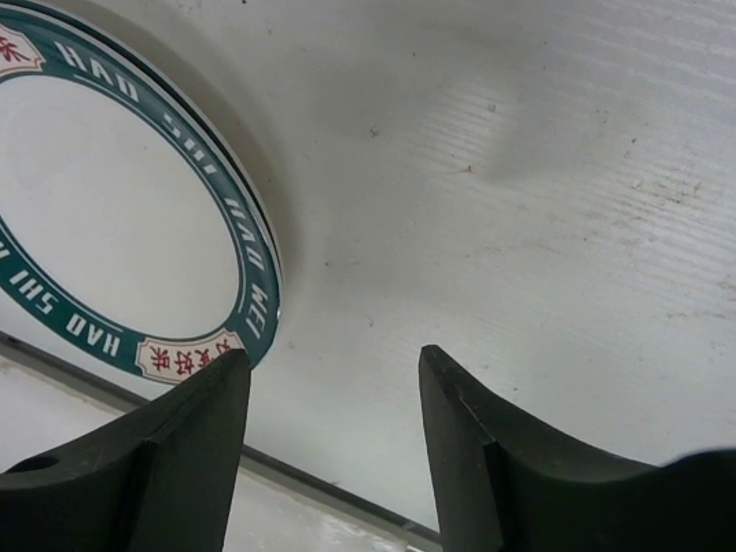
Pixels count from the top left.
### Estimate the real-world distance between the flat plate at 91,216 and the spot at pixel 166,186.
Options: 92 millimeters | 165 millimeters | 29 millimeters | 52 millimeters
52 millimeters

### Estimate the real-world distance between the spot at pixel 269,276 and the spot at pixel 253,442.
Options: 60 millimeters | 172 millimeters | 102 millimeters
172 millimeters

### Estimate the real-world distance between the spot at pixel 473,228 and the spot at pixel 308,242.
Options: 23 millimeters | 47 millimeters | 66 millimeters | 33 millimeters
66 millimeters

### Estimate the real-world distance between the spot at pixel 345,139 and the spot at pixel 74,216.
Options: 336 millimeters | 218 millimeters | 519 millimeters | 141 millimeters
141 millimeters

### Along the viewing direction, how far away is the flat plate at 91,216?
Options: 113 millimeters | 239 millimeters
239 millimeters

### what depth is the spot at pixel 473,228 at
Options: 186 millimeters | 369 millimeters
186 millimeters

